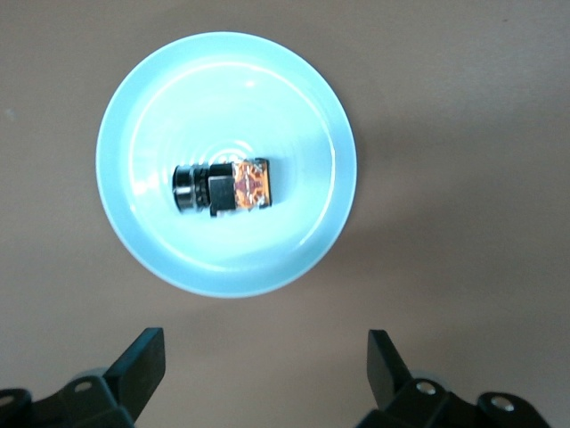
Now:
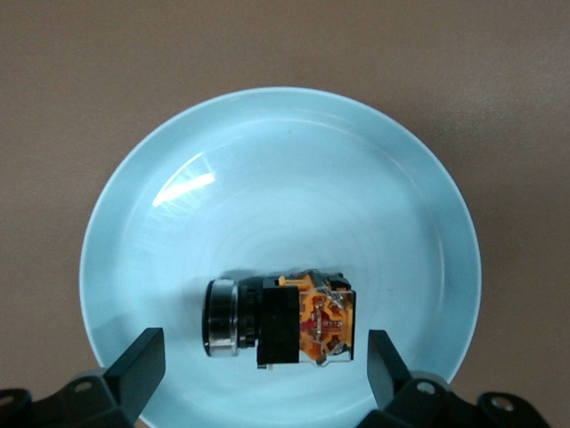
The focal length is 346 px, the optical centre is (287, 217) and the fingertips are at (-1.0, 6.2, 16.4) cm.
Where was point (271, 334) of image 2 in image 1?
[216, 192]
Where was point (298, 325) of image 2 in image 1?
[233, 184]
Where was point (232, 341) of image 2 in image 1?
[193, 202]
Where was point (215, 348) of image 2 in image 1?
[183, 206]
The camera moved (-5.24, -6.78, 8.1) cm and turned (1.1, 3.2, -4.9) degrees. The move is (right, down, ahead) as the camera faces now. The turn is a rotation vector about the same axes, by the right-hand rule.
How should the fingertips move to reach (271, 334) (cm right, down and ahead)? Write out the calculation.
In image 1: (216, 192)
Lens distortion: small
Without the rotation = (216, 192) rotated by (-1.1, -3.2, 4.9) degrees = (198, 192)
Parallax in y = 192 − 334 = -142 px
Pixels from centre = 192 − 217 = -25 px
Depth = (focal length × move down − pixels from centre × move ahead) / parallax = (346 × (-6.78) − (-25) × 8.1) / (-142) = (-2345.88 − (-202.5)) / (-142) = -2143.38 / (-142) = 15.1 cm
Right of the camera = (x − centre x) × depth / focal length = (271 − 287) × 15.1 / 346 = -0.7 cm
Down from the camera = (y − centre y) × depth / focal length = (334 − 217) × 15.1 / 346 = 5.1 cm
From the fingertips = (right, down, depth) − fingertips = (-0.7, 5.1, 15.1) − (-1.0, 6.2, 16.4) = (0.3, -1.1, -1.3) cm
Is that point where the fingertips would close? maybe
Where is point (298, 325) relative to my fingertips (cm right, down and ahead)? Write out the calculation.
In image 1: (233, 184)
Lens distortion: small
Without the rotation = (233, 184) rotated by (-1.1, -3.2, 4.9) degrees = (216, 185)
Parallax in y = 185 − 325 = -140 px
Pixels from centre = 185 − 217 = -32 px
Depth = (focal length × move down − pixels from centre × move ahead) / parallax = (346 × (-6.78) − (-32) × 8.1) / (-140) = (-2345.88 − (-259.2)) / (-140) = -2086.68 / (-140) = 14.9 cm
Right of the camera = (x − centre x) × depth / focal length = (298 − 287) × 14.9 / 346 = 0.5 cm
Down from the camera = (y − centre y) × depth / focal length = (325 − 217) × 14.9 / 346 = 4.7 cm
From the fingertips = (right, down, depth) − fingertips = (0.5, 4.7, 14.9) − (-1.0, 6.2, 16.4) = (1.5, -1.5, -1.5) cm
Is that point where the fingertips would close? maybe
